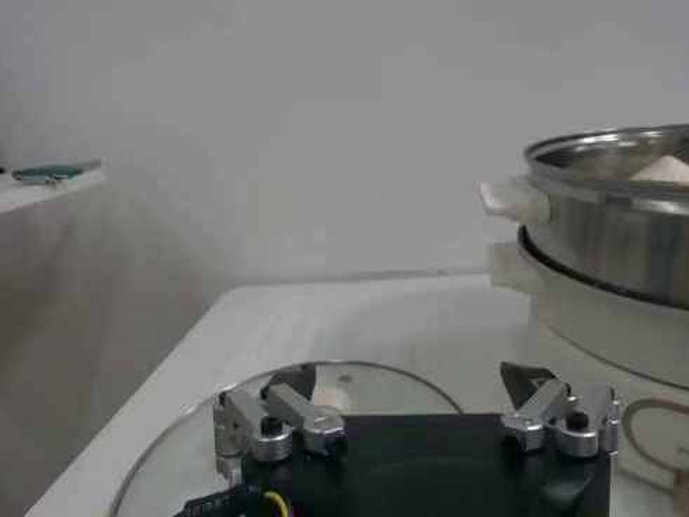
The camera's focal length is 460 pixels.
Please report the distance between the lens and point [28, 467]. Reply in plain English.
Approximately 0.974 m.
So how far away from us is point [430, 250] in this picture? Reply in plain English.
About 0.696 m from the camera.
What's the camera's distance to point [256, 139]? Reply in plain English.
It's about 0.674 m away.
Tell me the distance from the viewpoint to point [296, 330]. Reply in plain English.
Somewhere near 0.591 m.
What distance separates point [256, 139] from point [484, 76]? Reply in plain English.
It comes to 0.329 m.
